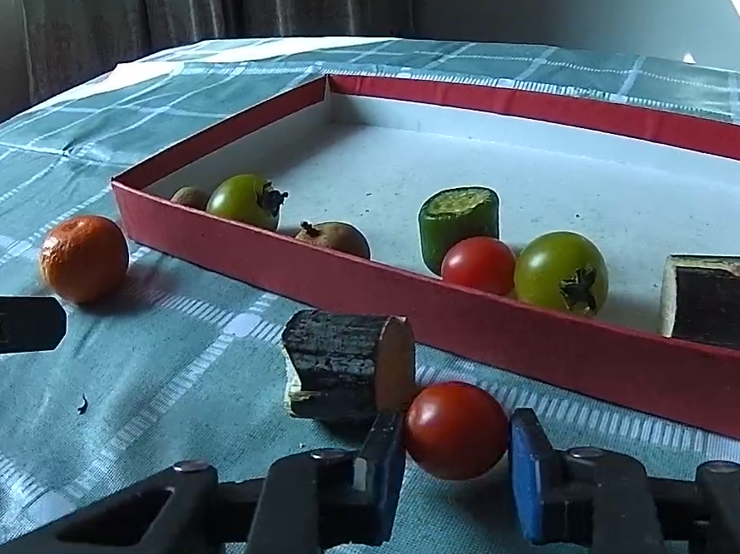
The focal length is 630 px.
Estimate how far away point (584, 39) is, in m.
1.137
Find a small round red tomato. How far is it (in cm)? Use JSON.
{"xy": [454, 421], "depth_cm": 13.1}
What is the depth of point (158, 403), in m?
0.197
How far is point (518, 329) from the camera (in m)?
0.188
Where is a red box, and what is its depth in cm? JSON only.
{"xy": [718, 180], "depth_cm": 31.4}
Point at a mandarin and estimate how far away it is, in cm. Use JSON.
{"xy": [85, 252], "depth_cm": 23.7}
